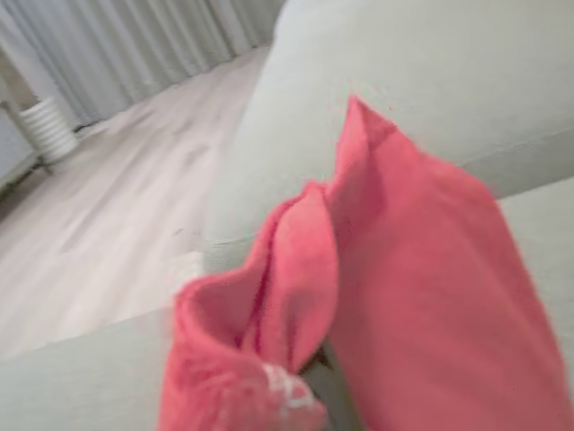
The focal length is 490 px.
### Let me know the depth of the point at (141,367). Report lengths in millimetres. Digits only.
314

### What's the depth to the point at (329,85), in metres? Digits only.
0.688

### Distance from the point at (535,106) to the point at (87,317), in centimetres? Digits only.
112.9

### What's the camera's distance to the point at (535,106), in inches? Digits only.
17.7

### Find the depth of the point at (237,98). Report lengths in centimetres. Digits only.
250.9

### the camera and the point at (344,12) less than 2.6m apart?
Yep.

